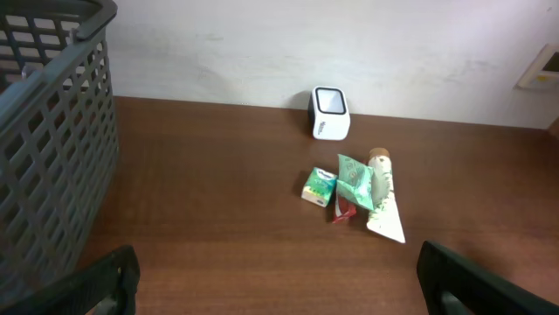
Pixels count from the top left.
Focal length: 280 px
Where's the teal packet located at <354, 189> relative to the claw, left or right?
right
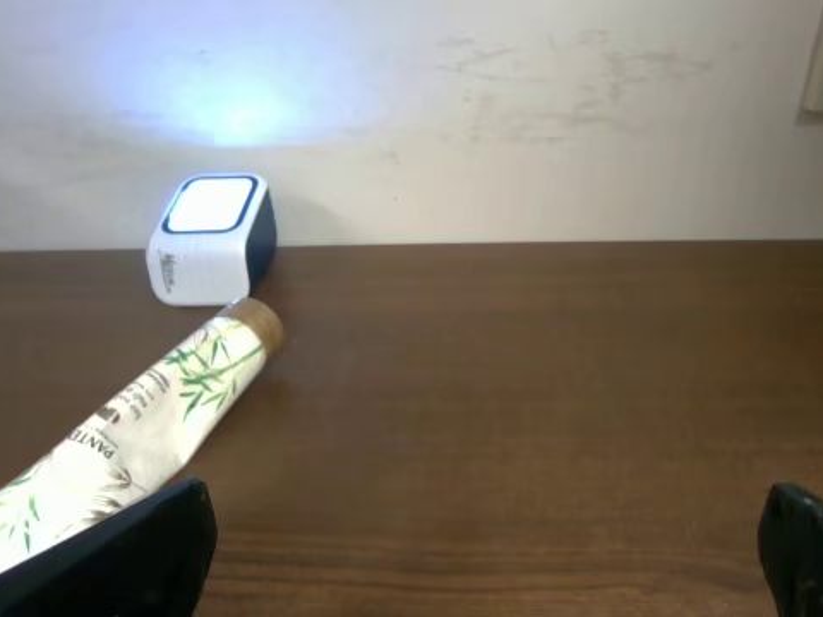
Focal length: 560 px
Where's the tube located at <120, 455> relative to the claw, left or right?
left
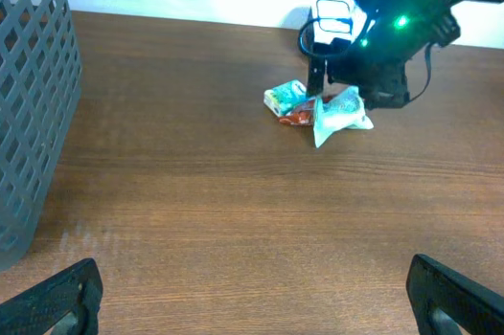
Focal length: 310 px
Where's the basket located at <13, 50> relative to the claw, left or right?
left
